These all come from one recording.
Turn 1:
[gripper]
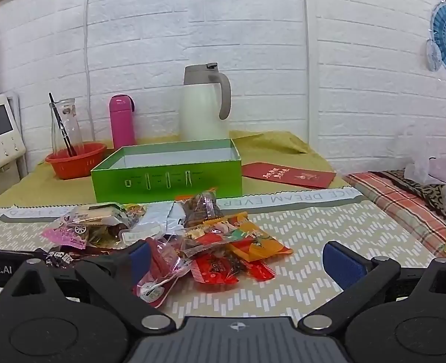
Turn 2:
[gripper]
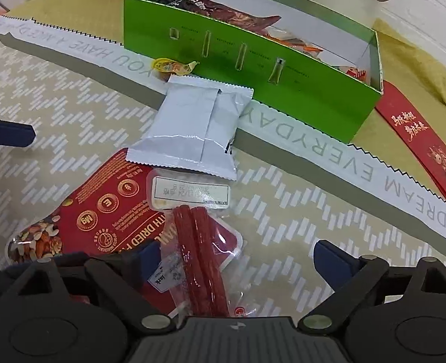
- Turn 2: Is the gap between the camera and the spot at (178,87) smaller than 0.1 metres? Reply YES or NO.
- NO.
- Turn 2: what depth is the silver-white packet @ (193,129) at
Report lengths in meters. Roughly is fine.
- Relative to the camera, the silver-white packet @ (193,129) sits at a depth of 0.19 metres.
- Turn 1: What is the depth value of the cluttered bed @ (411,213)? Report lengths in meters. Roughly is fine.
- Measured from the camera, the cluttered bed @ (411,213) is 0.52 metres away.
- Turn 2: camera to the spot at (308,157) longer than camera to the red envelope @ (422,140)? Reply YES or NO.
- NO.
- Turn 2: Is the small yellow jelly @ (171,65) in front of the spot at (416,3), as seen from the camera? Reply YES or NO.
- YES.
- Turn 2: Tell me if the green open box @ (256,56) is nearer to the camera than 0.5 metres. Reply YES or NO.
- YES.
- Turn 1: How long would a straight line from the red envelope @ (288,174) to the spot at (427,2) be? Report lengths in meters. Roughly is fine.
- The red envelope @ (288,174) and the spot at (427,2) are 0.89 metres apart.
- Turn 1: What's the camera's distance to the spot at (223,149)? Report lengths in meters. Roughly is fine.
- The distance between the lens and the spot at (223,149) is 0.66 metres.
